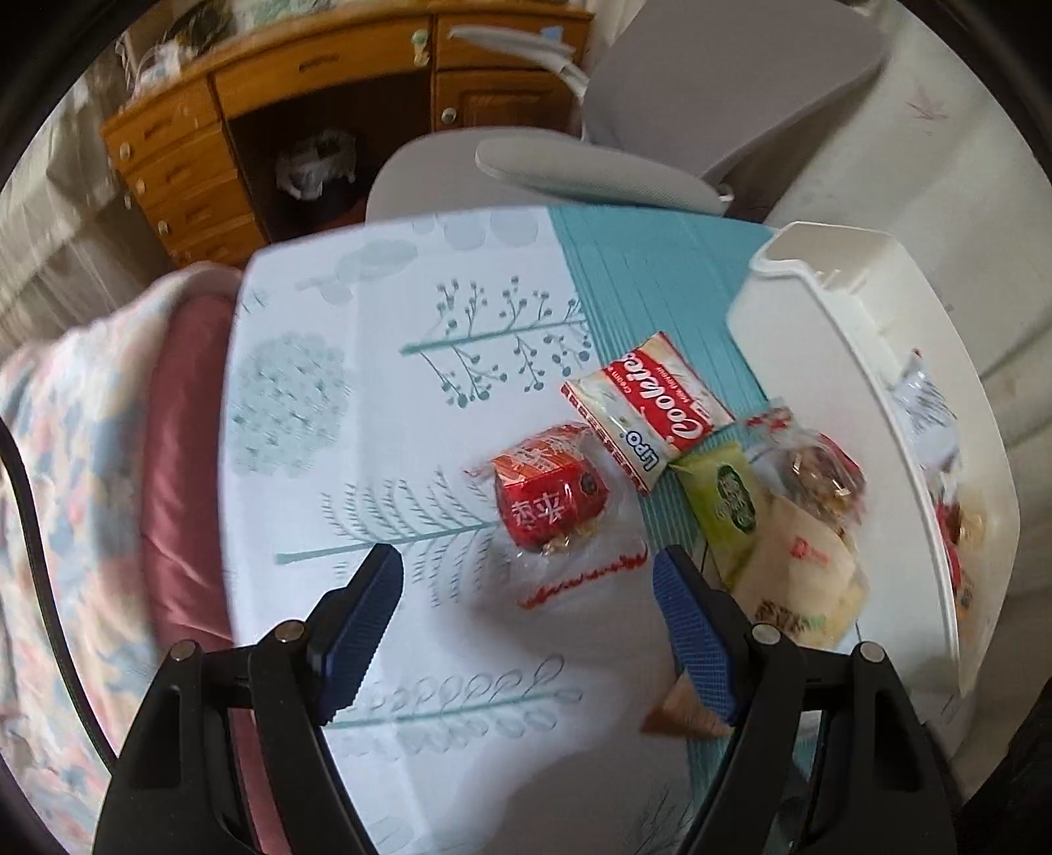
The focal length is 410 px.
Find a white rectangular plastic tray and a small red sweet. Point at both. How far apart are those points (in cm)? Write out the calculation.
White rectangular plastic tray: pixel (827, 319), depth ≈ 15.6 cm
Small red sweet: pixel (549, 488), depth ≈ 16.2 cm
Difference in the image plane ≈ 16.5 cm
Depth difference = 16.2 - 15.6 = 0.6 cm
Total distance = sqrt(difference in the image plane^2 + depth difference^2) = sqrt(16.5^2 + 0.6^2) = 16.5 cm
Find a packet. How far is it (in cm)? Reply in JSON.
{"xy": [648, 405], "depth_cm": 19.9}
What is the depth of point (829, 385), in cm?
17.1
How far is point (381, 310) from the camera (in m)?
0.21
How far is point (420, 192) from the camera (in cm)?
52.7
